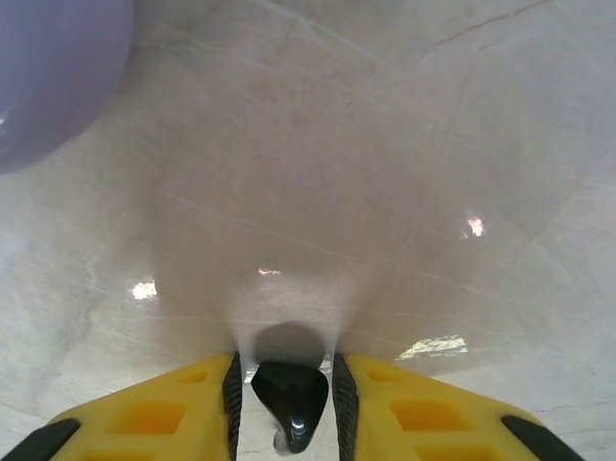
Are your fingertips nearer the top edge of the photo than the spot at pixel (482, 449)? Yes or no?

Yes.

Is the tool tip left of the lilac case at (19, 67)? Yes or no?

No.

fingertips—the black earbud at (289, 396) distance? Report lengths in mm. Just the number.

8

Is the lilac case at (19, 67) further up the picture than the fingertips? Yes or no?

Yes.

